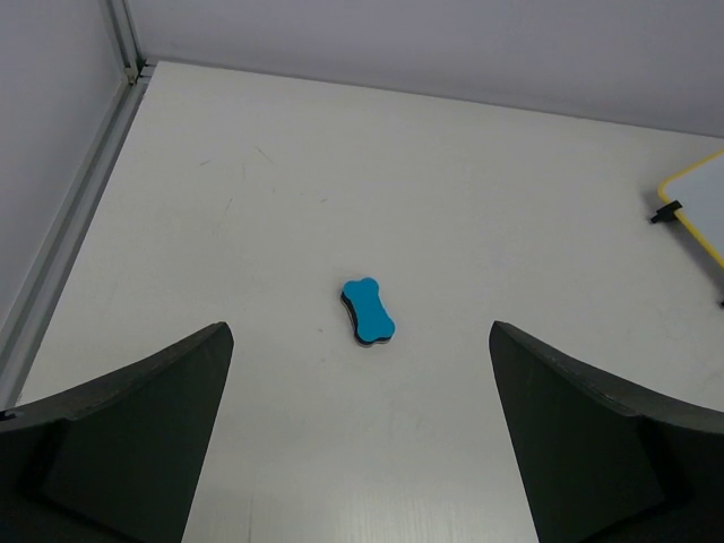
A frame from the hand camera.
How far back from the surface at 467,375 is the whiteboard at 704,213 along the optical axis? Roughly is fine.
6 inches
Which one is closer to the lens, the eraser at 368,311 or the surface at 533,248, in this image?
the eraser at 368,311
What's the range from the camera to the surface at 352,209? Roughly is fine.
22 inches
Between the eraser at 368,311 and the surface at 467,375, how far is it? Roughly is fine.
5 inches
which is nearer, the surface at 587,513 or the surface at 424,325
the surface at 587,513
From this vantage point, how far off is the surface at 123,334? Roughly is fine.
17 inches
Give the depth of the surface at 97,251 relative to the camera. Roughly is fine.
18 inches
